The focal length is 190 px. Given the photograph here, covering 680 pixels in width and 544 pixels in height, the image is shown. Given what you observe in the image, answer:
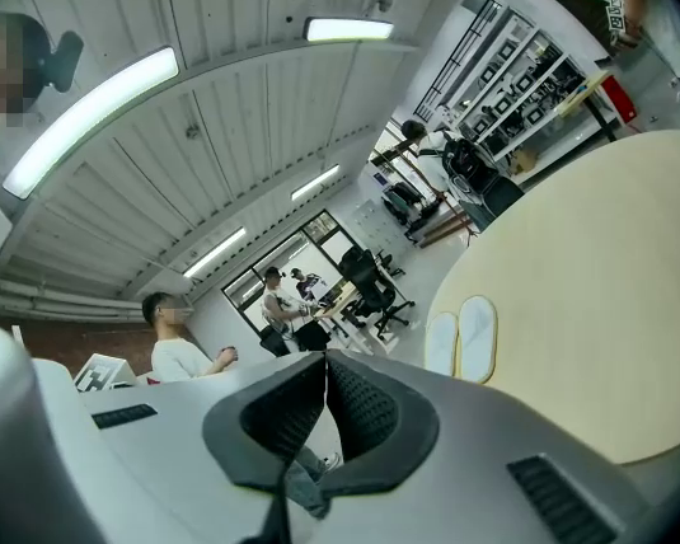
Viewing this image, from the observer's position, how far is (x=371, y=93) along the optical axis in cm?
266.6

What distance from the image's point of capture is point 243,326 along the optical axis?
412.9cm

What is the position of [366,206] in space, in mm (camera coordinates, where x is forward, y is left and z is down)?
(5169, -760, -1819)

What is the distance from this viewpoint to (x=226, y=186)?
2.270m

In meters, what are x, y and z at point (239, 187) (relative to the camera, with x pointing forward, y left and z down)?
(2.502, 1.502, -1.258)

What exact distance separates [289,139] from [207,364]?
114.38 inches

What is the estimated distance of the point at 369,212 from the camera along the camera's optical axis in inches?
202.40

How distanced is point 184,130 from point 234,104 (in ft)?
1.812

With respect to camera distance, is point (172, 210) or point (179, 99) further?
point (172, 210)

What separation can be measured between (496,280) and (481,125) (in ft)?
10.819

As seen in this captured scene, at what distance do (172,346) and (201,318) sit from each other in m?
3.821

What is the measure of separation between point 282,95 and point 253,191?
5.022ft

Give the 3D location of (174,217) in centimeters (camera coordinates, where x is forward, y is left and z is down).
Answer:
(192.4, 212.2, -66.3)

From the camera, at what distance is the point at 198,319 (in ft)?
12.551

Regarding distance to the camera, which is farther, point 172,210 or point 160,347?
point 172,210

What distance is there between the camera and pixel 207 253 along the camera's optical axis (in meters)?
2.593

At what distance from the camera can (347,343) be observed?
317.7cm

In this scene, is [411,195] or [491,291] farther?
[411,195]

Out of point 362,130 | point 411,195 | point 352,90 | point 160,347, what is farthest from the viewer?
point 411,195

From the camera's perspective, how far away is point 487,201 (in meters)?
1.404

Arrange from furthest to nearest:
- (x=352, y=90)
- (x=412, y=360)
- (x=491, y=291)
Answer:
1. (x=352, y=90)
2. (x=412, y=360)
3. (x=491, y=291)

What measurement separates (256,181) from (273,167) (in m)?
0.369

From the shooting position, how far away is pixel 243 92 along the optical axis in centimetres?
127.5
